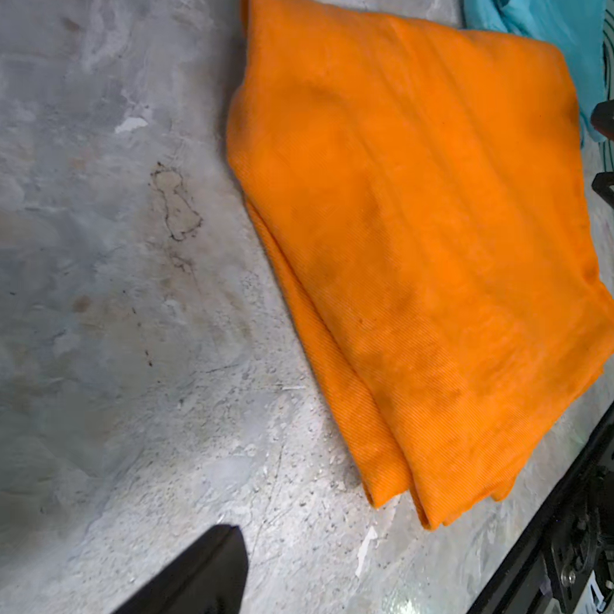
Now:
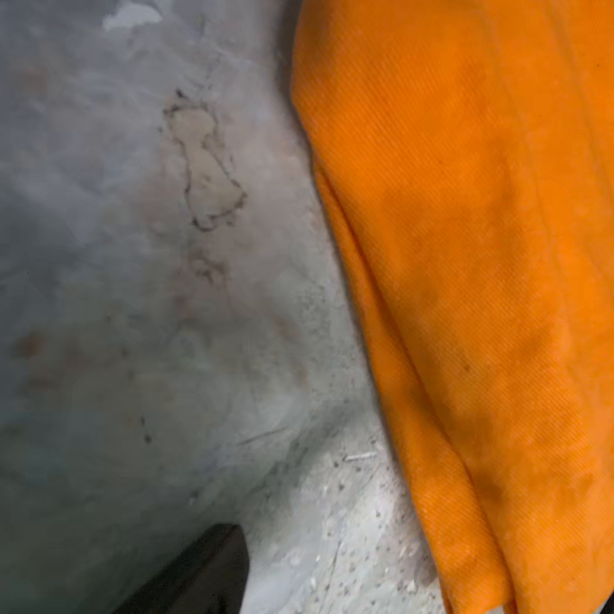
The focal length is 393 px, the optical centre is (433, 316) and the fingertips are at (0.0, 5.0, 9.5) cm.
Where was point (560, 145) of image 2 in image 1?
[414, 176]
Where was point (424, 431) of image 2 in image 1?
[337, 369]
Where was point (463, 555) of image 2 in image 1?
[372, 451]
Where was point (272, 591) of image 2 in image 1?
[236, 472]
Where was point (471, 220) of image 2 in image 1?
[352, 225]
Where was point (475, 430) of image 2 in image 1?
[370, 361]
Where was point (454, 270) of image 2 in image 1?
[344, 258]
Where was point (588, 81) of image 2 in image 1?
[437, 133]
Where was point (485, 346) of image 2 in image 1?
[371, 306]
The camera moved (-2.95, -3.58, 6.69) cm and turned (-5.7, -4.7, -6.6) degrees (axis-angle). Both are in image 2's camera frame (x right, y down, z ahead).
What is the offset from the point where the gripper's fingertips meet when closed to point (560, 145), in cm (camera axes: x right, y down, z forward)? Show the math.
Same point in image 1: (414, 176)
Lens distortion: small
Corrected for the turn = (414, 176) rotated by (5.7, 4.7, 6.6) degrees = (465, 131)
Disparity in x = 465 − 560 = -95 px
Pixels from centre = 465 − 433 = 32 px
Depth = (focal length × move right − pixels from centre × move ahead) ÷ disparity = (393 × (-2.95) − 32 × 6.69) ÷ (-95) = (-1159.35 − 214.08) ÷ (-95) = -1373.43 ÷ (-95) = 14.5 cm
Right of the camera ≈ 4.6 cm
Down from the camera ≈ -5.9 cm
Offset = (right, down, depth) − fingertips = (4.6, -5.9, 14.5) − (0.0, 5.0, 9.5) = (4.6, -10.9, 5.0) cm
Between the fingers? no
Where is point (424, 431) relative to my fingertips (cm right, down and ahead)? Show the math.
Same point in image 1: (337, 369)
Lens distortion: small
Corrected for the turn = (337, 369) rotated by (5.7, 4.7, 6.6) degrees = (368, 320)
Disparity in y = 320 − 431 = -111 px
Pixels from centre = 320 − 316 = 4 px
Depth = (focal length × move down − pixels from centre × move ahead) ÷ disparity = (393 × (-3.58) − 4 × 6.69) ÷ (-111) = (-1406.94 − 26.76) ÷ (-111) = -1433.7 ÷ (-111) = 12.9 cm
Right of the camera ≈ -0.3 cm
Down from the camera ≈ 3.5 cm
Offset = (right, down, depth) − fingertips = (-0.3, 3.5, 12.9) − (0.0, 5.0, 9.5) = (-0.3, -1.5, 3.4) cm
Between the fingers? no
